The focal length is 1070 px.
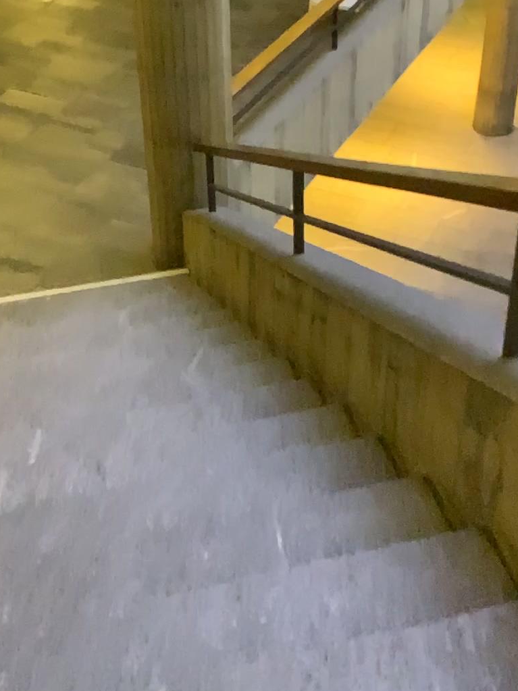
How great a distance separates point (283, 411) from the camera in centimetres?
368

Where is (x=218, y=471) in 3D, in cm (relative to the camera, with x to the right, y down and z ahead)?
(-12, 37, 319)

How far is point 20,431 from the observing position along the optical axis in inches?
150

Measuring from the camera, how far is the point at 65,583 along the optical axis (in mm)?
2596

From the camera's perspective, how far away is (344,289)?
3.39m

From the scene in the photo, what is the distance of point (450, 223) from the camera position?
273 centimetres

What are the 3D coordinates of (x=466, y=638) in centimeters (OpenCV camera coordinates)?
(41, 57, 214)

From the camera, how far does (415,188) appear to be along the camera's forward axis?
2566 mm

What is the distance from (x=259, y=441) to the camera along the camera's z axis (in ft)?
11.2

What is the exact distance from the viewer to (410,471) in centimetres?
297

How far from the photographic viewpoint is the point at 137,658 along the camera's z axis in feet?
7.30
